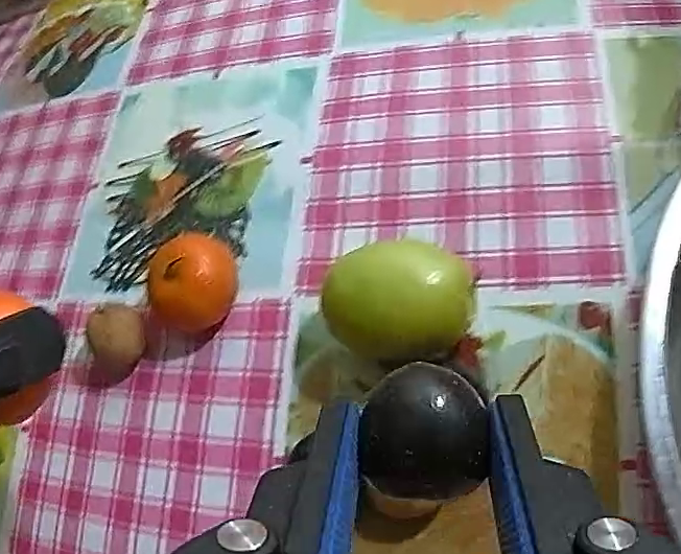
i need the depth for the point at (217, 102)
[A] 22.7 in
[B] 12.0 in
B
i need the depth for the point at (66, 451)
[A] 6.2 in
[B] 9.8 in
B
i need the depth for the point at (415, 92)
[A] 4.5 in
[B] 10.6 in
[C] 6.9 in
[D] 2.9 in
B
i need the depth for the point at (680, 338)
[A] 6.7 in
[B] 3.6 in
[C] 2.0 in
A
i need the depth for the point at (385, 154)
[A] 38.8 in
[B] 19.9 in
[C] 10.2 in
C
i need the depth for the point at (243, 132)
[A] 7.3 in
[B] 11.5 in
B
